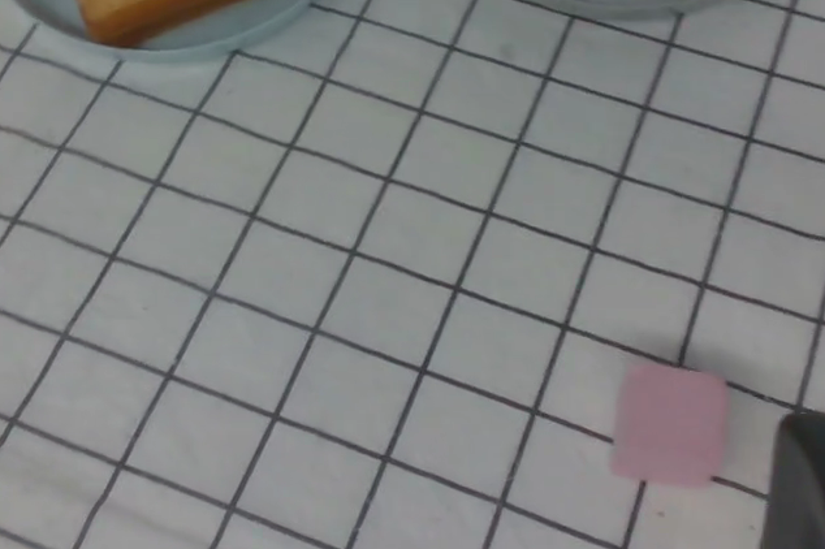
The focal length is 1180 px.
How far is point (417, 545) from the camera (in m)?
0.448
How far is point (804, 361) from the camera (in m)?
0.481
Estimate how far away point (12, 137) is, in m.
0.548
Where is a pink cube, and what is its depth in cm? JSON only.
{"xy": [668, 423], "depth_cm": 43.5}
